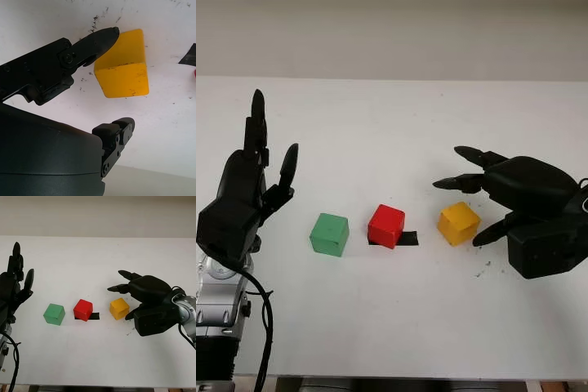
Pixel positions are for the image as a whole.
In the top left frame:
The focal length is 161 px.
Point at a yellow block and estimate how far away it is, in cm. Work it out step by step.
Position in the image: (122, 69)
Edge pixels: (93, 67), (145, 61)
Size in the image = √((145 - 93)² + (67 - 61)²) = 52 px
True size ≈ 4.5 cm
Depth = focal length × true size / size in the image = 161 × 4.5 / 52 = 13.9 cm
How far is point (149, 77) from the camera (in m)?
0.213
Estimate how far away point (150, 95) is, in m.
0.244
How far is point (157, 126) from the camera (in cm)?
32.9
